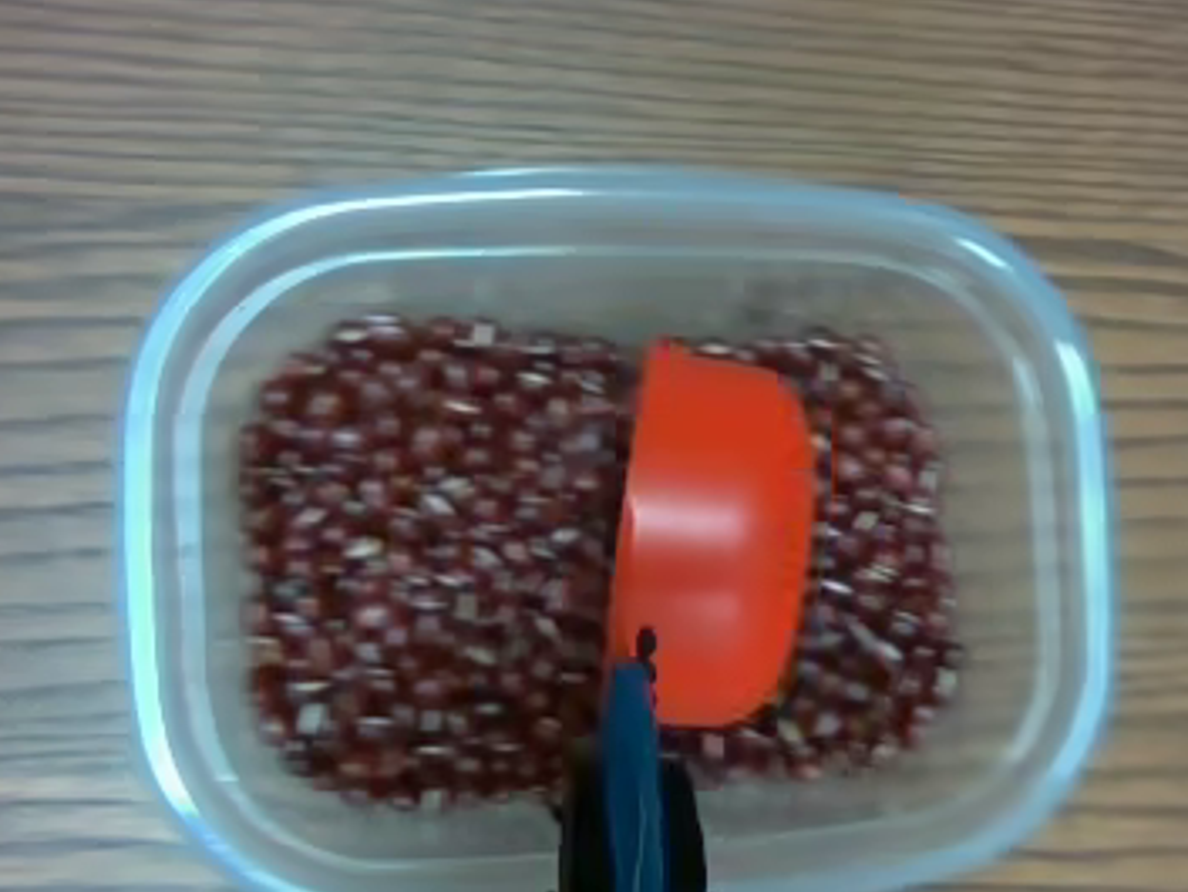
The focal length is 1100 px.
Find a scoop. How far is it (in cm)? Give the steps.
Location: (718, 483)
Edge pixels: (689, 724), (738, 364)
Size in pixels = √((738 − 689)² + (724 − 364)²) = 363 px
Real size ≈ 5.7 cm
Distance = focal length × real size ÷ size in pixels = 1100 × 5.7 ÷ 363 = 17.3 cm
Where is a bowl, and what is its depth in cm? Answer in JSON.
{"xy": [627, 254], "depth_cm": 18.2}
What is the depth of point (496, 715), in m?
0.207
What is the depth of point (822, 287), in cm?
19.8
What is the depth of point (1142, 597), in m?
0.269
